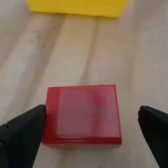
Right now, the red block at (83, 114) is 1 centimetre from the gripper tips.
